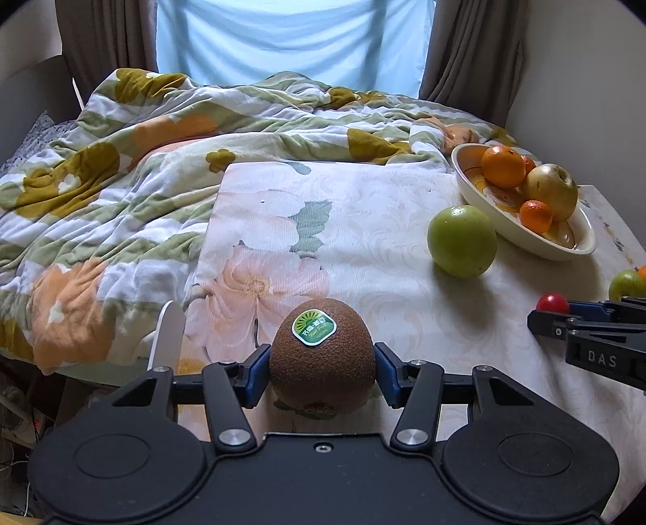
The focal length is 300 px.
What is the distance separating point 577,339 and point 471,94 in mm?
1511

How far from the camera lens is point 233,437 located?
0.198 ft

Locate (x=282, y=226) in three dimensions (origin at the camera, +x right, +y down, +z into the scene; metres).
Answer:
(-0.032, -0.044, 0.236)

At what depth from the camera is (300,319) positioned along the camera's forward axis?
0.131 meters

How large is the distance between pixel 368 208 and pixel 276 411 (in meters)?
0.186

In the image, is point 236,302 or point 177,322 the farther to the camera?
point 236,302

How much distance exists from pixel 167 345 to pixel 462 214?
0.660ft

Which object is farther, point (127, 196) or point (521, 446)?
point (127, 196)

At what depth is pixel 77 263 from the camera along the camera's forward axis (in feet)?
1.420

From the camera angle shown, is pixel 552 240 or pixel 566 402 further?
pixel 552 240

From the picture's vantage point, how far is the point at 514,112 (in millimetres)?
1057

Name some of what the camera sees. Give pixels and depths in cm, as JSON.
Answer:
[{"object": "brown kiwi", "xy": [323, 360], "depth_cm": 11.8}, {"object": "rumpled flowered quilt", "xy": [141, 170], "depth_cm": 57.4}]

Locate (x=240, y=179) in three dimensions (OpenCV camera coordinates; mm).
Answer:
(-81, -100, 274)

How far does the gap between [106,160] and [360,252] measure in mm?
742

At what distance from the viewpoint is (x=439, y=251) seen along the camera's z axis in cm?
20.0

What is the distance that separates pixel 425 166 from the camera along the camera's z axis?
563 millimetres

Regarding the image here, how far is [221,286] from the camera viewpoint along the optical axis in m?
0.192

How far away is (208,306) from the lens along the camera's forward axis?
0.180 m
